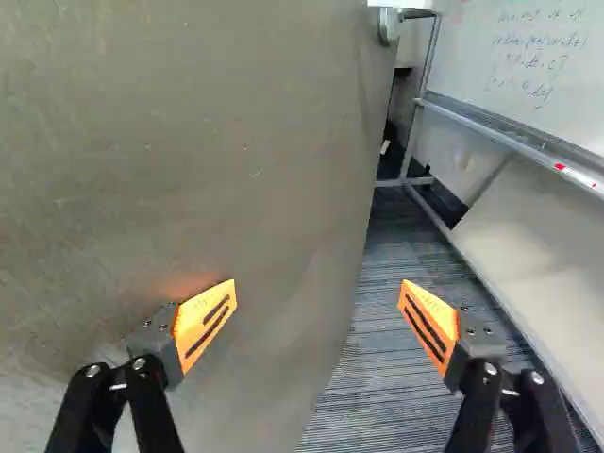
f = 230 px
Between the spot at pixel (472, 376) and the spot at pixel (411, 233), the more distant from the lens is the spot at pixel (411, 233).
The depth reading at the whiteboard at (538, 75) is 70.1 cm.
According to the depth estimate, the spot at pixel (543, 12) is 65.6 cm from the camera.
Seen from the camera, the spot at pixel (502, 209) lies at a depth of 104.7 cm.
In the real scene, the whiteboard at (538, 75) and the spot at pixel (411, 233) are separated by 89.9 cm, point to point.
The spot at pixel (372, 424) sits 72.6 cm from the camera.
